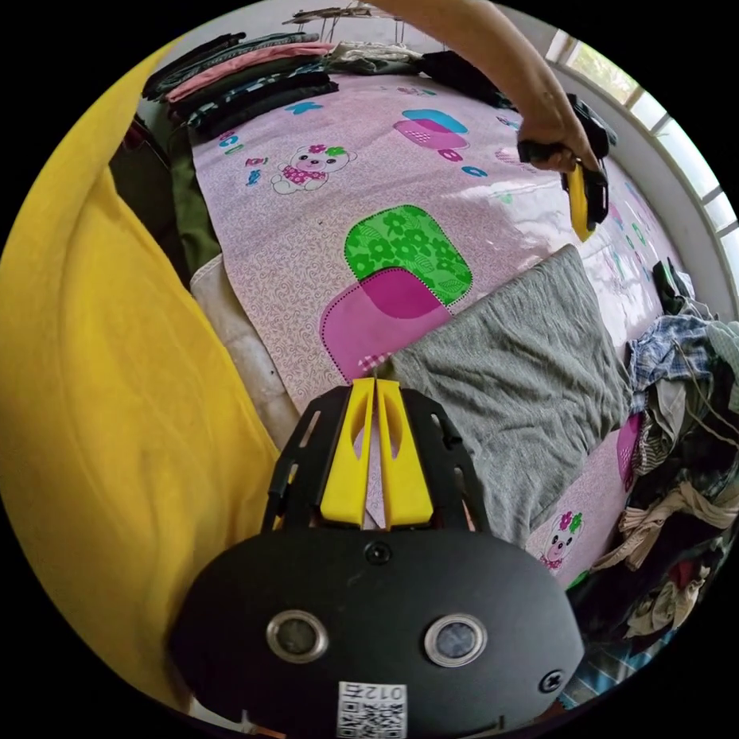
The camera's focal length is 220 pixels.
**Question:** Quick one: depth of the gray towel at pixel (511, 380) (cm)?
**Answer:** 20.9

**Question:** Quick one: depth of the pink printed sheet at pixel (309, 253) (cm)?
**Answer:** 22.6

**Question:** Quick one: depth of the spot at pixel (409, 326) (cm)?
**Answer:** 22.5

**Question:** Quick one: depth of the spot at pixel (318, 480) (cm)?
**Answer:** 6.5

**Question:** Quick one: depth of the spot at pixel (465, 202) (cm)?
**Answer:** 24.4

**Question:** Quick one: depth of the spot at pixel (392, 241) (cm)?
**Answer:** 23.3

